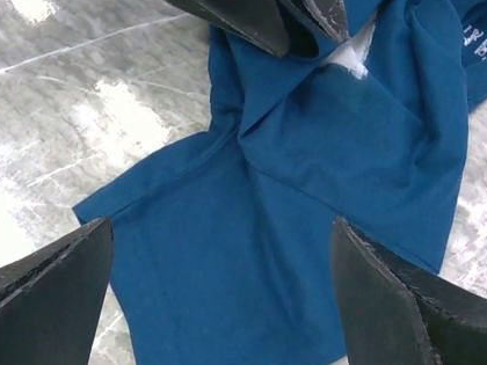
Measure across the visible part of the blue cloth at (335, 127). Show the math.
Actual size ≈ 19.3 cm
Edge pixels: (213, 33), (452, 218)
Size in the image = √((452 − 213)² + (218 − 33)²) = 302 px
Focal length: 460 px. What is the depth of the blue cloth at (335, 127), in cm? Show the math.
Distance from the camera = focal length × actual size / size in the image = 460 × 19.3 / 302 = 29.4 cm
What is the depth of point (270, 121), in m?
0.278
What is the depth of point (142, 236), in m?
0.273
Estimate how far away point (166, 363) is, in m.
0.263
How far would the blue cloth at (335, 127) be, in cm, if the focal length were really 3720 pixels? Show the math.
Distance from the camera = focal length × actual size / size in the image = 3720 × 19.3 / 302 = 237.7 cm
